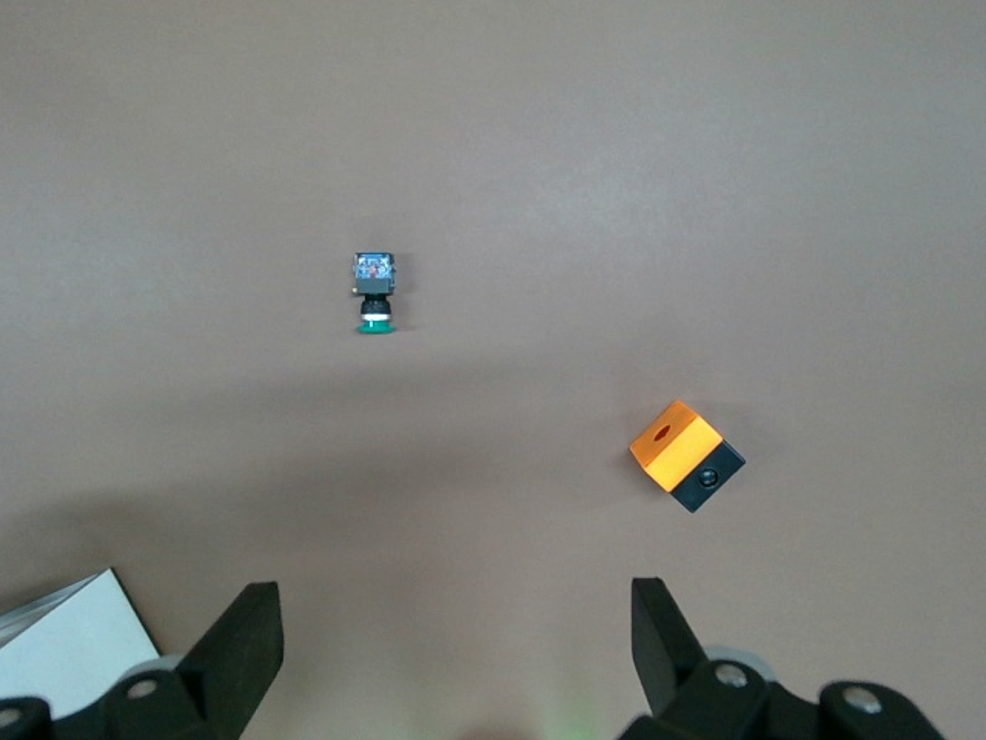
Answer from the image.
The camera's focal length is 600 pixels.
Can you tell how far the orange block is from the camera? In centimetres, please. Roughly 55.2 centimeters.
Is the orange block left or right of the gripper, and by how much? In centimetres, please. 18.4 centimeters right.
